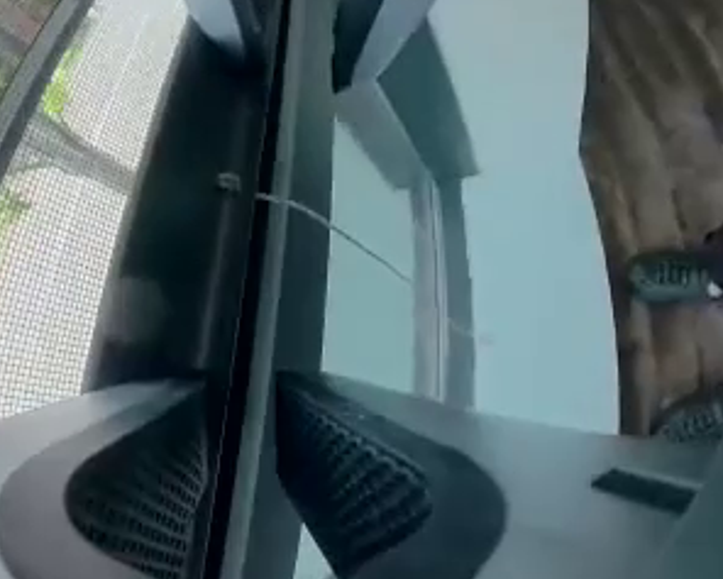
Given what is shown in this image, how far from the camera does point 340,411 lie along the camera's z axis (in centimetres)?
8.6

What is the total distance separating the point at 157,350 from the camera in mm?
95

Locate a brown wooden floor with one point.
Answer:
(704, 64)

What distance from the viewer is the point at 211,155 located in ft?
0.347

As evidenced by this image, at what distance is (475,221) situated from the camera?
3.059 feet

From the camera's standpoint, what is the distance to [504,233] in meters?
0.901

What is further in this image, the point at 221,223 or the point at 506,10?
the point at 506,10

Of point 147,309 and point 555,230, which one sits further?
point 555,230

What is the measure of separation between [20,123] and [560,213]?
3.328ft

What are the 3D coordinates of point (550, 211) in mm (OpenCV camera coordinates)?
(447, -162, 865)

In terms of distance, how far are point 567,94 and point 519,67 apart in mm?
133

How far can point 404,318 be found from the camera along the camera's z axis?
2.819 ft

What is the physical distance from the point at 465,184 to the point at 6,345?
971mm

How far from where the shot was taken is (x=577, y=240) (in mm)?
836

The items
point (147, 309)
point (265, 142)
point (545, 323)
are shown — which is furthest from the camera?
point (545, 323)

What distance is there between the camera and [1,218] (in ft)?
0.735

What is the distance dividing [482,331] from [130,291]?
86.8 centimetres

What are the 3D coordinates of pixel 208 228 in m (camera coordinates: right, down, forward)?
(-0.046, -0.018, 0.106)
